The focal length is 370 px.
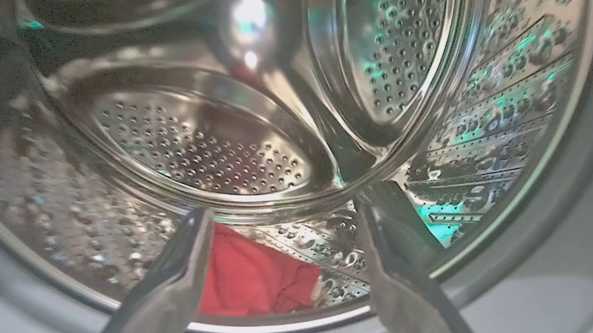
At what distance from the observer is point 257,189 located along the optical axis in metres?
0.527

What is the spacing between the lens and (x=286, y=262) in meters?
0.395

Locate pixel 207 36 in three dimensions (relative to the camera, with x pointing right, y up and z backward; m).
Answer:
(-0.110, 0.161, -0.463)

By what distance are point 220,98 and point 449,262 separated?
37.0 cm

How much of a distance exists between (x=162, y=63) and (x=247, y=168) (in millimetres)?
172

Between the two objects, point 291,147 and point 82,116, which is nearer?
point 82,116

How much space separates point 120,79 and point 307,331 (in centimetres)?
36.4

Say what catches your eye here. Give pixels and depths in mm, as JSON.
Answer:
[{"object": "red cloth", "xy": [260, 281], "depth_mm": 363}]

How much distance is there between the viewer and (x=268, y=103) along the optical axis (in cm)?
50.9

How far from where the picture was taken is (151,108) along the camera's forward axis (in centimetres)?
46.5

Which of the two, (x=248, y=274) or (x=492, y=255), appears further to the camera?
(x=248, y=274)

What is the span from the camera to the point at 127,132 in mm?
449

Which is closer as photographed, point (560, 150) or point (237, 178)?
point (560, 150)

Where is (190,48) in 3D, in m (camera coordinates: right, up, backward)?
(-0.132, 0.147, -0.463)

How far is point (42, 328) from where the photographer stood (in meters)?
0.173

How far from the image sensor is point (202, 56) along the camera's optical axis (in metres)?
0.472

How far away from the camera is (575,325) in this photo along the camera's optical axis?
155 mm

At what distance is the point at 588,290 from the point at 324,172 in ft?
1.304
